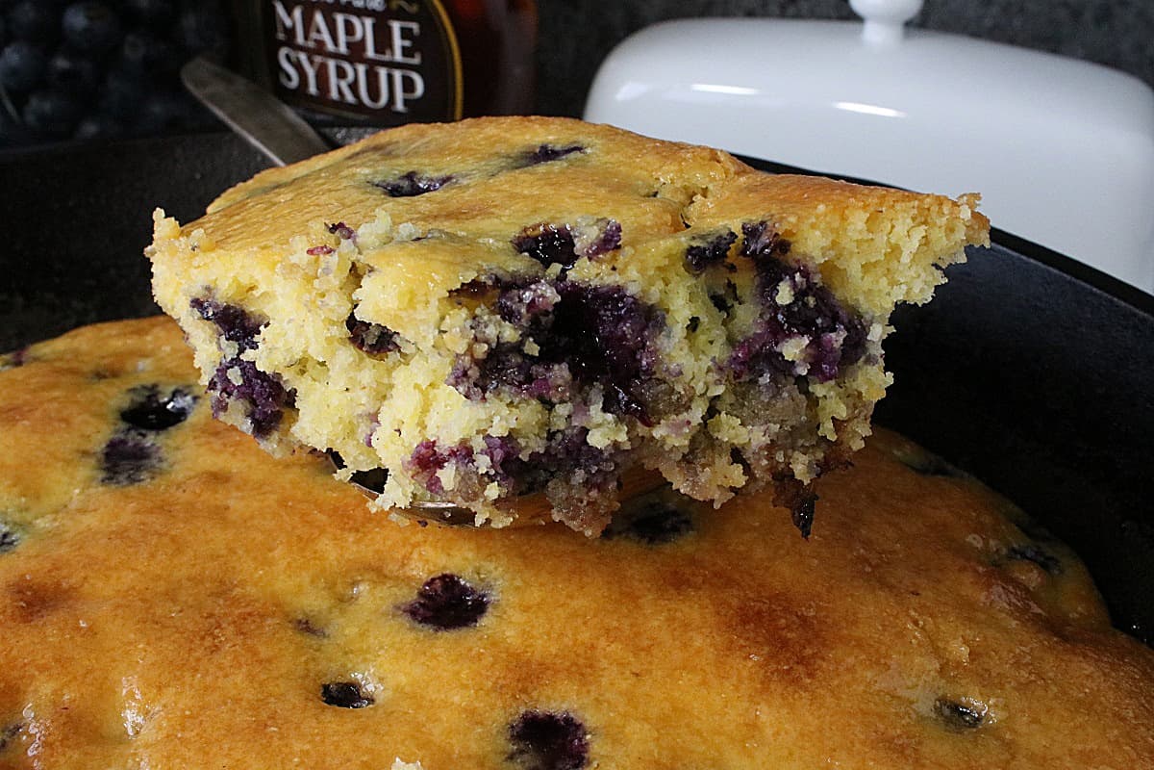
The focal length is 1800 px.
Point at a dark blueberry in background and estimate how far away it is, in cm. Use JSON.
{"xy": [650, 523], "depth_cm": 24.8}
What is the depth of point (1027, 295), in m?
0.269
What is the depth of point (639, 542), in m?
0.244
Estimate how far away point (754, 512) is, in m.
0.251
